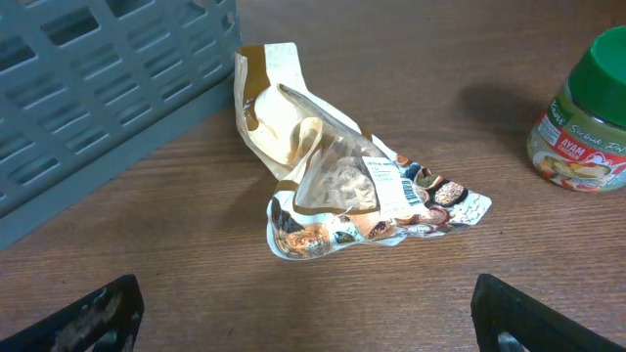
The end effector points straight at the jar at (x=577, y=140) after shifting sixteen centimetres right and one centimetre up.
In camera coordinates, the jar at (x=577, y=140) has a depth of nineteen centimetres.
